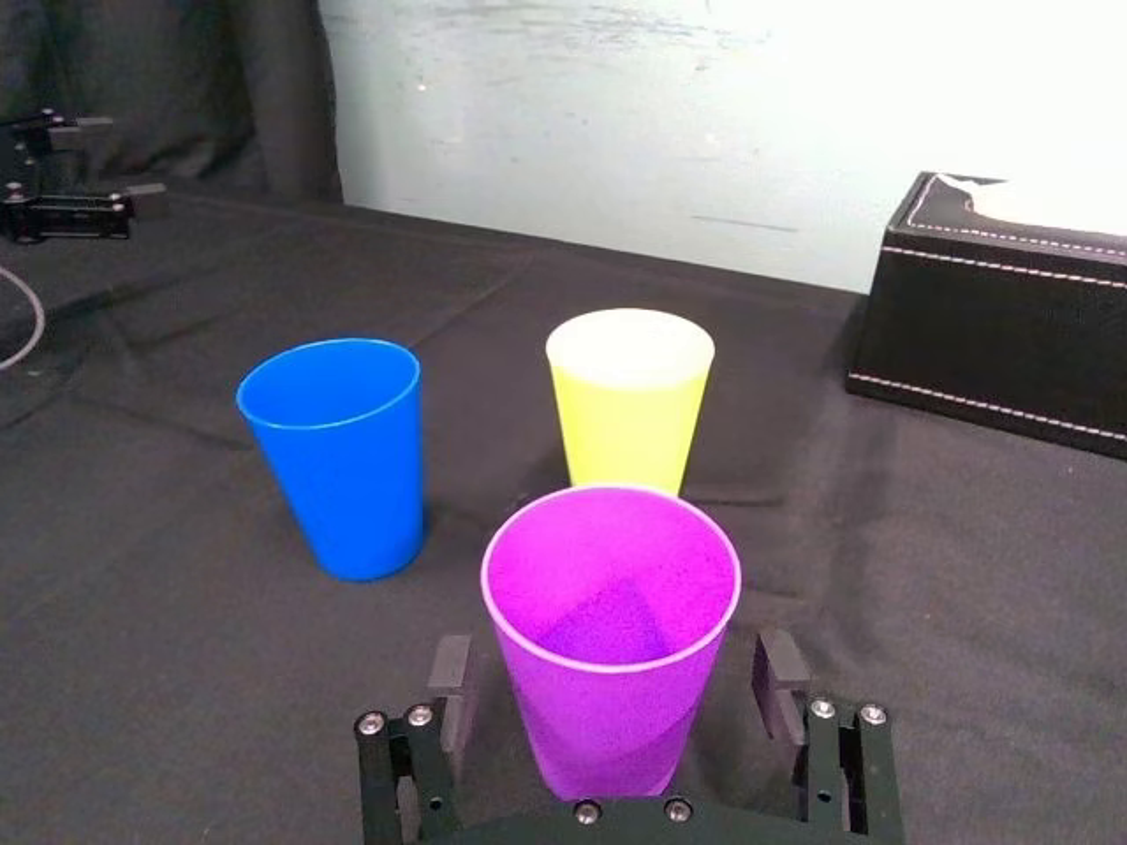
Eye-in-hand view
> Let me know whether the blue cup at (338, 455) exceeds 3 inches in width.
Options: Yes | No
No
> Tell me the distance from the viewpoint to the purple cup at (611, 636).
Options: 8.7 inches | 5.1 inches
8.7 inches
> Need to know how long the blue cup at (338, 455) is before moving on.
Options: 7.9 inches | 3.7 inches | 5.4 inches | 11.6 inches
3.7 inches
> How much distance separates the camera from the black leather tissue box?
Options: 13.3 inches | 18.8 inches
13.3 inches
